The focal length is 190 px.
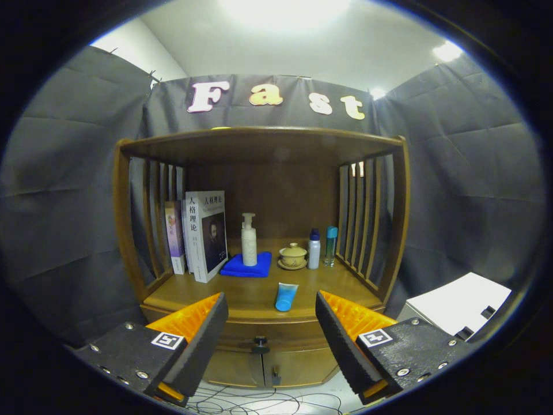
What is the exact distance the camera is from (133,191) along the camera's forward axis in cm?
80.1

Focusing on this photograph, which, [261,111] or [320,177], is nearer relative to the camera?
[320,177]

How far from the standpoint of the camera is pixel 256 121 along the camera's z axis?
1220 millimetres

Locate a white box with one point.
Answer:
[455,305]

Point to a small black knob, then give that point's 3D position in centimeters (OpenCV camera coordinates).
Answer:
(260,344), at (-2.8, 30.2, 26.8)

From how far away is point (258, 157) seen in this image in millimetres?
493

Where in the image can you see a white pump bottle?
[249, 241]

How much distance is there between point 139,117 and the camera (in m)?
0.863

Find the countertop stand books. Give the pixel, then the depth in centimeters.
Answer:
(203, 233), 42.9 centimeters

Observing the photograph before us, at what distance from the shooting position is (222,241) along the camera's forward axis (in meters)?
0.545

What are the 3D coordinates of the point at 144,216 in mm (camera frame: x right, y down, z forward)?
(-310, 21, 367)

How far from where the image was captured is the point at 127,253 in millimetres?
274

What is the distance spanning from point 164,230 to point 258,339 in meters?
0.388

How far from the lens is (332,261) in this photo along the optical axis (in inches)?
21.62

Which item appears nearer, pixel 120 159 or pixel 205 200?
pixel 120 159

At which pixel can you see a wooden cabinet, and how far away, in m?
(263,288), 0.416 m

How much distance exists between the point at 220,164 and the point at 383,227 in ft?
3.685

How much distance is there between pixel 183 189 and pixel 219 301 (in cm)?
55.3

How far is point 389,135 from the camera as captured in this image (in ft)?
3.756

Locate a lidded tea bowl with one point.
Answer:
[293, 255]

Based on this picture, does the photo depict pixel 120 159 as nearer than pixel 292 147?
Yes

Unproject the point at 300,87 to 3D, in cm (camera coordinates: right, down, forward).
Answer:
(21.2, -114.8, 125.5)

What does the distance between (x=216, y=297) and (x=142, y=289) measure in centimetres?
32.4
